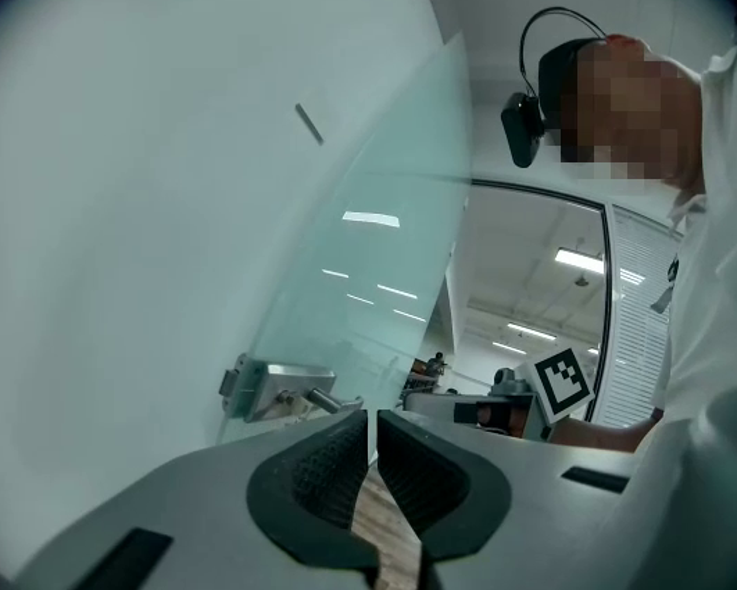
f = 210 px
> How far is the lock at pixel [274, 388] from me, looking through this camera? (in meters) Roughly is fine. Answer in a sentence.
Along the camera's viewing axis, the lock at pixel [274, 388] is 0.23 meters out.
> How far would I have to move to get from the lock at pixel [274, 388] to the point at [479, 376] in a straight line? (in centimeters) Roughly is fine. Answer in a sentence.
Going straight from the lock at pixel [274, 388] to the point at [479, 376] covers 761 centimeters.
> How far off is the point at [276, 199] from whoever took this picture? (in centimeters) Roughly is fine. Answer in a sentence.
The distance from the camera to the point at [276, 199] is 29 centimeters.
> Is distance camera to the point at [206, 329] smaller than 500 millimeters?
yep
